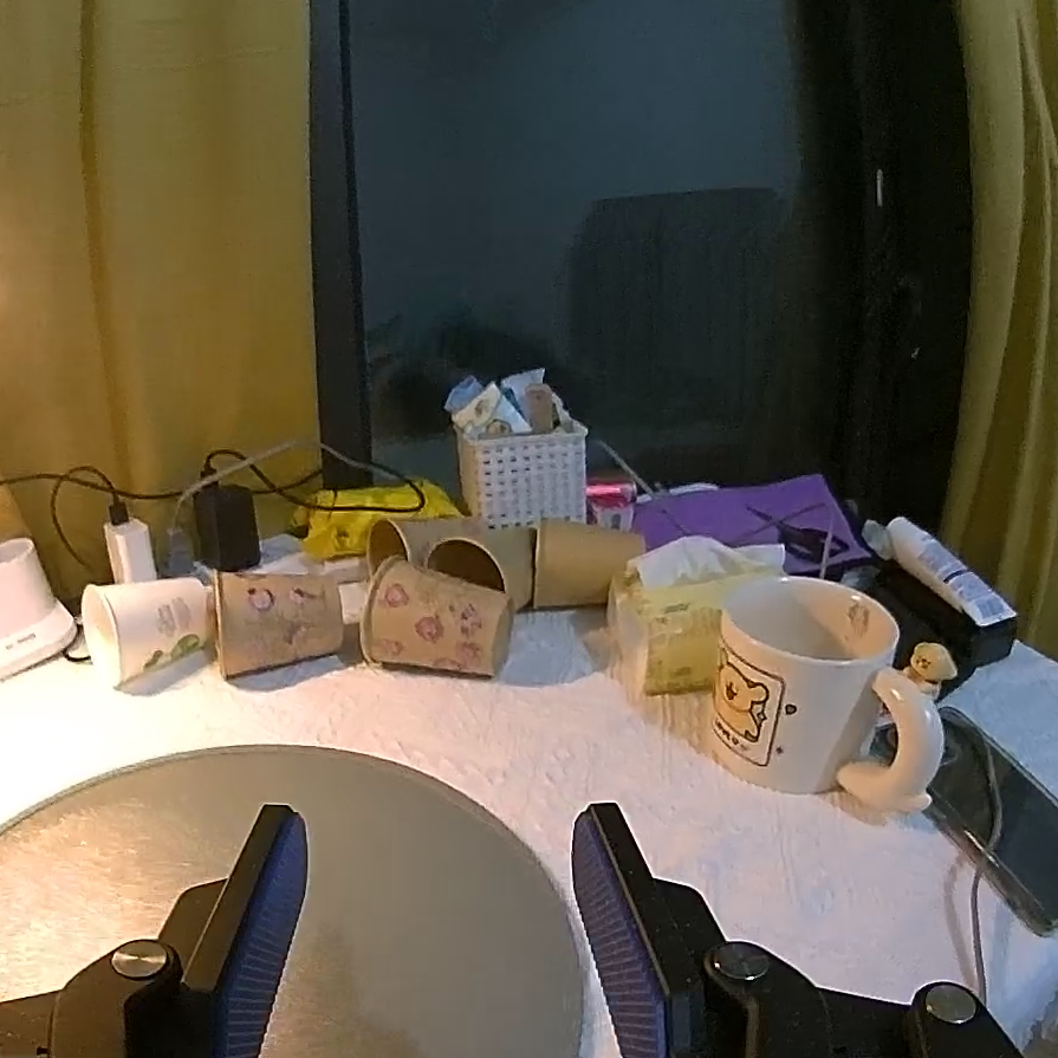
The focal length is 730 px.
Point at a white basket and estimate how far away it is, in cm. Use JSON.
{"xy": [523, 478], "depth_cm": 58.0}
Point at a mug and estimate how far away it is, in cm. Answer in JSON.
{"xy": [805, 707], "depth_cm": 31.5}
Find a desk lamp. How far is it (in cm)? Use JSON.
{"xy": [5, 617], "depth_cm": 51.8}
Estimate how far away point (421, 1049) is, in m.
0.23
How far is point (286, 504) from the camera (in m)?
0.63
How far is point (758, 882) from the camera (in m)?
0.29
